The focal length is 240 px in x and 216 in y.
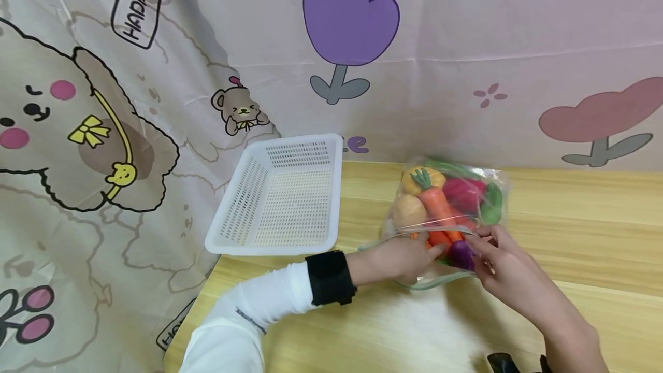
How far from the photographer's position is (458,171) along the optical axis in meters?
0.52

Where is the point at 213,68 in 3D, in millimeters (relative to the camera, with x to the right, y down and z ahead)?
(-223, -256, 462)

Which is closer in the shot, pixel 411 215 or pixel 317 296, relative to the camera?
pixel 317 296

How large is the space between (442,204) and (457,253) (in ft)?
0.38

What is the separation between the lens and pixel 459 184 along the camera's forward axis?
0.45m

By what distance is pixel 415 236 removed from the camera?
387 millimetres

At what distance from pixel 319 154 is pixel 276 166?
0.459ft

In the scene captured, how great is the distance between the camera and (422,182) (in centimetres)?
49.2

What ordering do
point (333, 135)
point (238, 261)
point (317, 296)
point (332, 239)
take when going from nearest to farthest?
point (317, 296) < point (332, 239) < point (238, 261) < point (333, 135)

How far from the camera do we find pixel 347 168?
0.68 meters

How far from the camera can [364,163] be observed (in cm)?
66.4

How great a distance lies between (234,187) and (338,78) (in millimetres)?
351

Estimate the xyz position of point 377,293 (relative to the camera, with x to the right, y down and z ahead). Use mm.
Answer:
(91, 217, 435)

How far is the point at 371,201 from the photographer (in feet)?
1.90

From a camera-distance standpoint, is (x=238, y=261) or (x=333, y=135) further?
(x=333, y=135)

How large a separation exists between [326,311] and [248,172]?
0.40m

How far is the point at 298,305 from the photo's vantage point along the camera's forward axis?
0.29 meters

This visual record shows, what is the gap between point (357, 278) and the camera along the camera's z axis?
305 mm

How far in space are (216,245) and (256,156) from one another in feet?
0.93

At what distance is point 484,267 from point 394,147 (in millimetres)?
354

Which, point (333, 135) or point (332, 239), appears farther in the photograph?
point (333, 135)

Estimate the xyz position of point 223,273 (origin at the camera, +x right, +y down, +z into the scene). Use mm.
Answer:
(-236, 215, 535)

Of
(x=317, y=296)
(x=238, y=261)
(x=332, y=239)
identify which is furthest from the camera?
(x=238, y=261)
